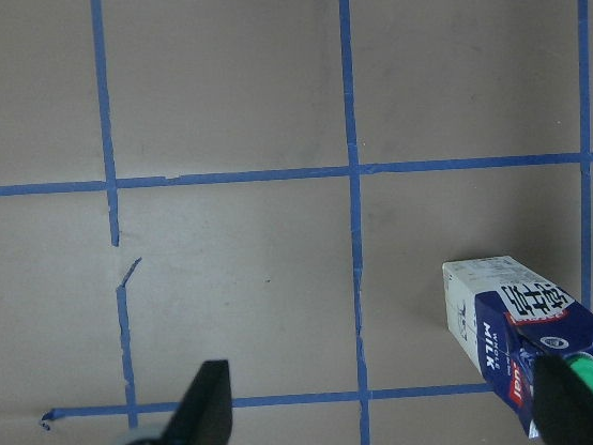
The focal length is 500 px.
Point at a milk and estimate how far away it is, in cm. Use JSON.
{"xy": [527, 333], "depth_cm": 35.0}
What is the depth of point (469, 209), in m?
0.510
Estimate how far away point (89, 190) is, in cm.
50.0
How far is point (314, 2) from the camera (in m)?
0.487
